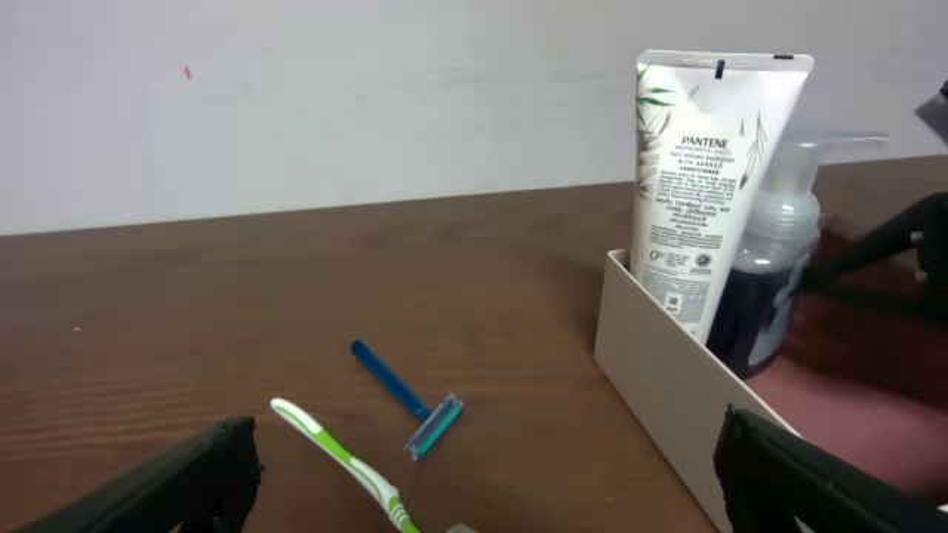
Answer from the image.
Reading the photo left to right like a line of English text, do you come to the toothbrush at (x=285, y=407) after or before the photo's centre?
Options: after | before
before
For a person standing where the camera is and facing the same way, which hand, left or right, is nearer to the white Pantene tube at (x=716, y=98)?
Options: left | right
right
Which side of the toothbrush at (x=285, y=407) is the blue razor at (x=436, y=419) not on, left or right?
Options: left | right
left
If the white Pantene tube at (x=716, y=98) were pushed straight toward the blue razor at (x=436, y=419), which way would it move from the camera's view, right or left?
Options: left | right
left
